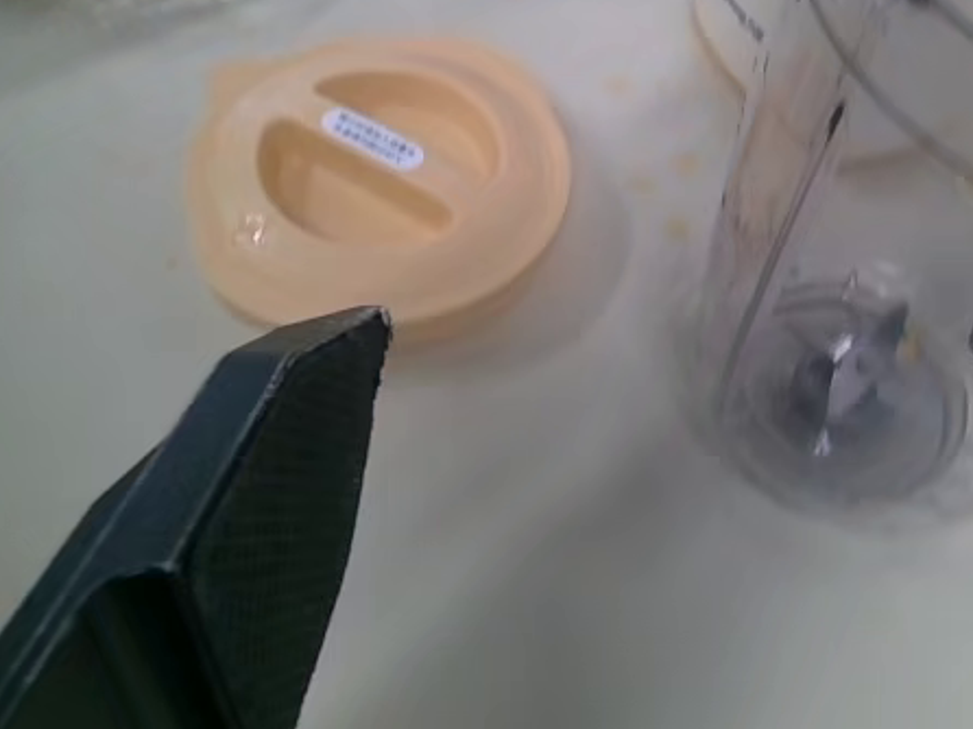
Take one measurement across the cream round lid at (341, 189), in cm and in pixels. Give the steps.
True size: about 12.8 cm
Edge pixels: (186, 189), (568, 189)
Size in the image = 568 - 186 = 382 px
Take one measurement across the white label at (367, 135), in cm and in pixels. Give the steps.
True size: about 3.7 cm
Edge pixels: (326, 114), (419, 163)
Size in the image = sqrt((419 - 326)^2 + (163 - 114)^2) = 105 px
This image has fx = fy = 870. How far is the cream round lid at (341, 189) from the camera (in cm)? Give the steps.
Depth = focal length * true size / size in the image = 870 * 12.8 / 382 = 29.2 cm
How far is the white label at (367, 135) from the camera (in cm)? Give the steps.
Depth = focal length * true size / size in the image = 870 * 3.7 / 105 = 30.7 cm
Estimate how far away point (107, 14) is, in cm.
34.7
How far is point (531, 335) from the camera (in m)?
0.282
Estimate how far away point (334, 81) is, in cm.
31.3
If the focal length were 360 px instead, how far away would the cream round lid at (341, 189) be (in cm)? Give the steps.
Depth = focal length * true size / size in the image = 360 * 12.8 / 382 = 12.1 cm
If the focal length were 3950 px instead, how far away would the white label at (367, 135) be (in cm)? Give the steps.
Depth = focal length * true size / size in the image = 3950 * 3.7 / 105 = 139.2 cm
